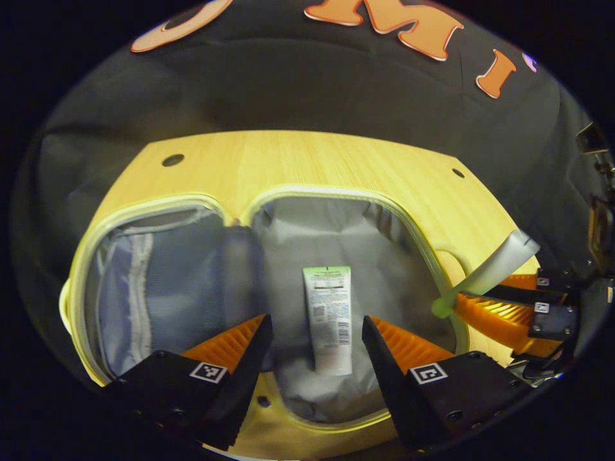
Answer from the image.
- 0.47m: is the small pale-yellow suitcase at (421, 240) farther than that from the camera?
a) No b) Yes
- a
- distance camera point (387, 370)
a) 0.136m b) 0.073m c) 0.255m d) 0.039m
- b
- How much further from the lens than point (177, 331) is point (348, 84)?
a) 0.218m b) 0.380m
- a
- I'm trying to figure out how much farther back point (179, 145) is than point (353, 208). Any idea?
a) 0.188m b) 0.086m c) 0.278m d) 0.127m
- d
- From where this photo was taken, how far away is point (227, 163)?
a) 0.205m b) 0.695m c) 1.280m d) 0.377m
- d
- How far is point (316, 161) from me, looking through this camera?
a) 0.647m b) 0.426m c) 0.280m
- b
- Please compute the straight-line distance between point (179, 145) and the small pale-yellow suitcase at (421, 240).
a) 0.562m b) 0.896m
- a
